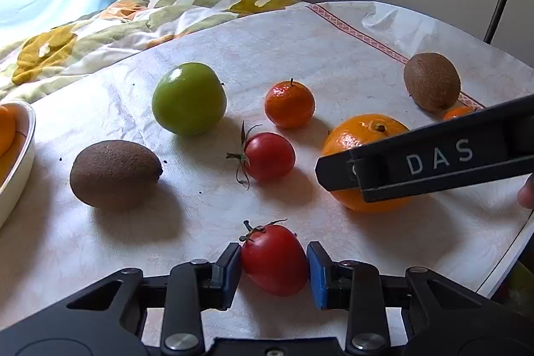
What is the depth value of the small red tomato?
13.4 centimetres

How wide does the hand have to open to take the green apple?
5.4 centimetres

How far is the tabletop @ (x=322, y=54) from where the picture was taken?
32.4 centimetres

